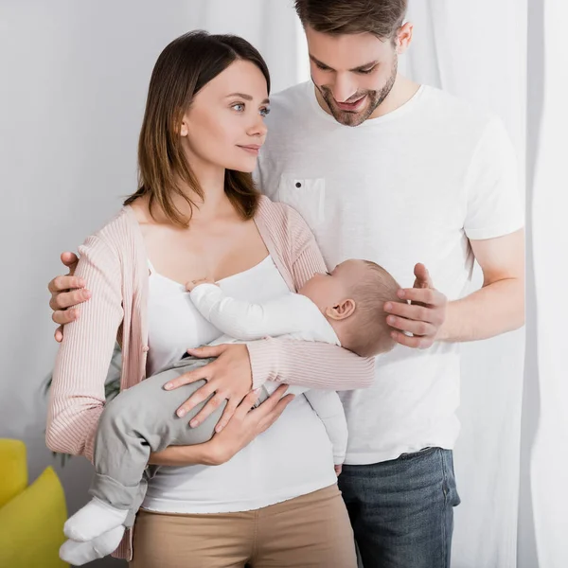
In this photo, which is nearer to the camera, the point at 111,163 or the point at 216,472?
the point at 216,472

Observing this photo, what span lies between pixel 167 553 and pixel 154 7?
192 centimetres

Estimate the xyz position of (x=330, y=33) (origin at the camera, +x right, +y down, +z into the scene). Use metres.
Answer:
(0.09, -0.51, 1.59)

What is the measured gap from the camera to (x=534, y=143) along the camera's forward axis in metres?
1.52

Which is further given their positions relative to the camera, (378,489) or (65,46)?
(65,46)

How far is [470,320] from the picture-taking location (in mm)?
1655

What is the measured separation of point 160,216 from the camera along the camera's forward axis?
167 centimetres

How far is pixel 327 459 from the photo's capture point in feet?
5.21

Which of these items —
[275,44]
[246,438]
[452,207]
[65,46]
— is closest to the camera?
[246,438]

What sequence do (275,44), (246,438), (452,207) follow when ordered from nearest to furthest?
(246,438) → (452,207) → (275,44)

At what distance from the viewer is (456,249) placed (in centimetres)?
175

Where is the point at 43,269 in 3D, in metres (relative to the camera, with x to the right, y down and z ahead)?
(-0.88, -0.05, 2.87)

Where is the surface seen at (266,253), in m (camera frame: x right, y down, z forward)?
(-0.04, -0.07, 1.69)

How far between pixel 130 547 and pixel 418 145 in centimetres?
103

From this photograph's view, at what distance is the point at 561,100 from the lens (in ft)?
4.87

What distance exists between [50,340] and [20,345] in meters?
0.11

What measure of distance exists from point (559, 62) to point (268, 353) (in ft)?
2.52

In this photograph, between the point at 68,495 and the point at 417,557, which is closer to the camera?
the point at 417,557

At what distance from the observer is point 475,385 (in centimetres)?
194

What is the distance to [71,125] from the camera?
9.21 ft

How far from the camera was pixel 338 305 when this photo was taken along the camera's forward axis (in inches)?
62.8

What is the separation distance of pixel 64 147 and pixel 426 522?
1.85 metres

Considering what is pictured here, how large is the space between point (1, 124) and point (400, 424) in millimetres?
1867
